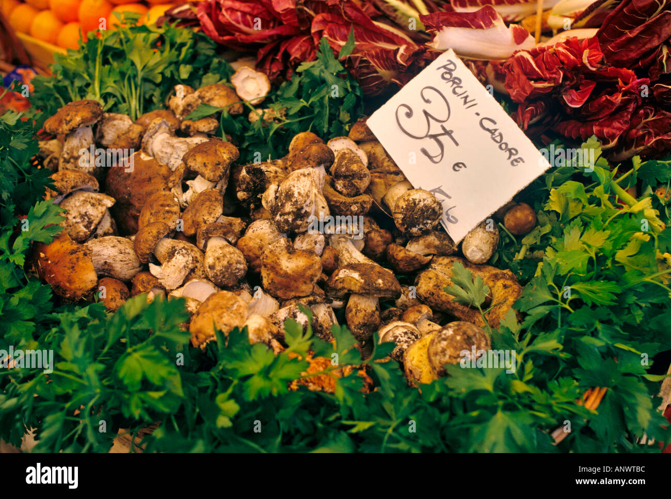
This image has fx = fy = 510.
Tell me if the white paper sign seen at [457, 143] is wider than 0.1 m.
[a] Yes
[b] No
a
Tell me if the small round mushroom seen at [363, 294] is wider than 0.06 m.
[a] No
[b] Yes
b
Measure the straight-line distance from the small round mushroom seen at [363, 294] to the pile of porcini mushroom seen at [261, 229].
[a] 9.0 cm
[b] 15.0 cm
b
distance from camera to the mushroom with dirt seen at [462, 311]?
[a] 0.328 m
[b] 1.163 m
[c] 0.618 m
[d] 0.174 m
c
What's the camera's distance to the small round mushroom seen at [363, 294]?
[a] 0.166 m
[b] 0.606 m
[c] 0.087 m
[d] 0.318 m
b
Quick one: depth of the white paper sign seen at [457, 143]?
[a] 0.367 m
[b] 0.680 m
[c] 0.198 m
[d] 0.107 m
b
